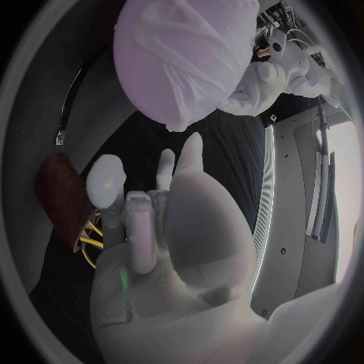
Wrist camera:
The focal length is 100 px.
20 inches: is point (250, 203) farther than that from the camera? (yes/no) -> yes
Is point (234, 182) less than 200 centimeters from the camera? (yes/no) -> yes
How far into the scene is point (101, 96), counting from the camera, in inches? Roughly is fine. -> approx. 5 inches
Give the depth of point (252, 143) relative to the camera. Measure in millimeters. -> approx. 1430 millimeters
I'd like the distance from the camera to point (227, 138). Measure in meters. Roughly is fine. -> approx. 1.10 meters
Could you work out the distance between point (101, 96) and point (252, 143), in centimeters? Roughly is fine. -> approx. 194 centimeters
